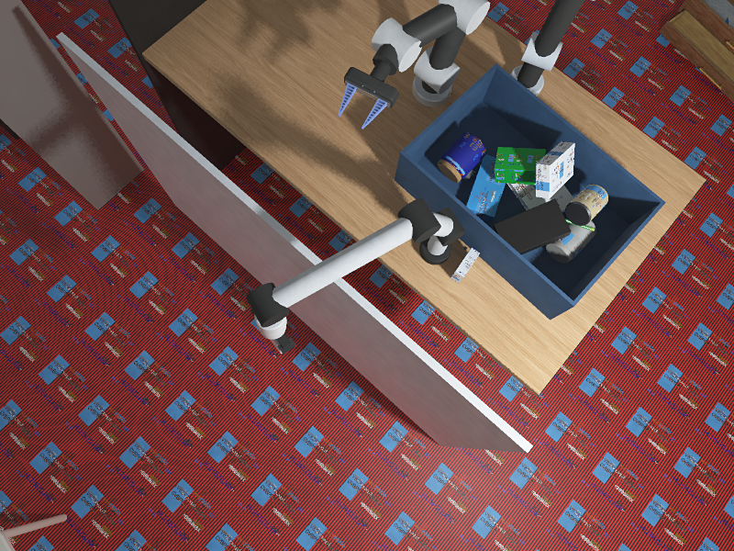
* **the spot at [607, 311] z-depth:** 255cm
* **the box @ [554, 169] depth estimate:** 147cm
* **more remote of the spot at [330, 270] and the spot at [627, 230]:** the spot at [627, 230]
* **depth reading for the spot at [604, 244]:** 164cm
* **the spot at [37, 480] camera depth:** 225cm
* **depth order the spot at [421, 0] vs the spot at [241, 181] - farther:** the spot at [241, 181]
